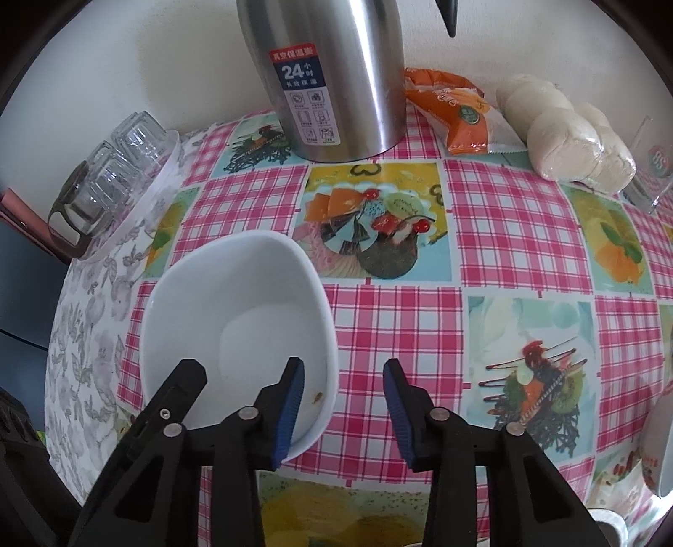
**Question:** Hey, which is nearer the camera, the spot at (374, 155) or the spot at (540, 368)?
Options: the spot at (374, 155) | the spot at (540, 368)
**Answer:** the spot at (540, 368)

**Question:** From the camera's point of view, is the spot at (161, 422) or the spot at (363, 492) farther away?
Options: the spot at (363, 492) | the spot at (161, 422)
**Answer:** the spot at (363, 492)

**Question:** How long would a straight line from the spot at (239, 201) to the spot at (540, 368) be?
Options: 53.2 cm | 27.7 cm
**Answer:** 27.7 cm

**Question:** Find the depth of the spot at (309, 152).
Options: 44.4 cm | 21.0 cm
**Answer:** 21.0 cm

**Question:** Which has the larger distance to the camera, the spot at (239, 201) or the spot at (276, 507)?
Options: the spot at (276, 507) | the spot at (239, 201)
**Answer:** the spot at (239, 201)

